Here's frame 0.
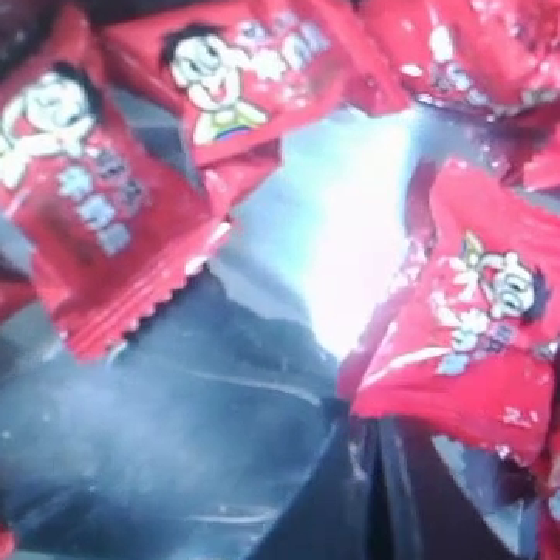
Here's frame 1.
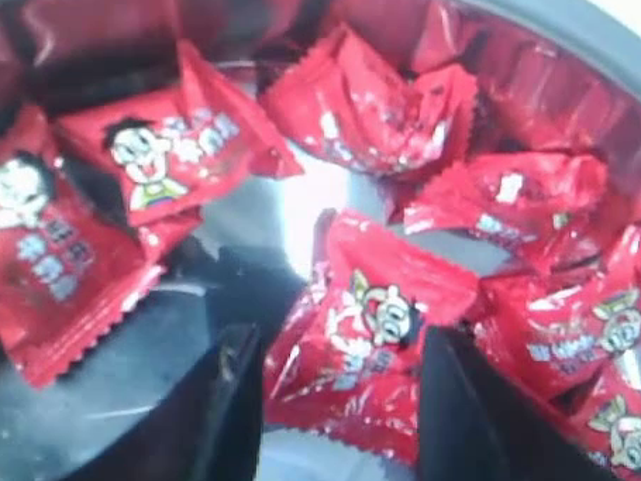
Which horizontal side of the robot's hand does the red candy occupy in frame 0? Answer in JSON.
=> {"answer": "left"}
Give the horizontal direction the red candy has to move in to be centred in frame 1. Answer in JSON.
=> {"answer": "right"}
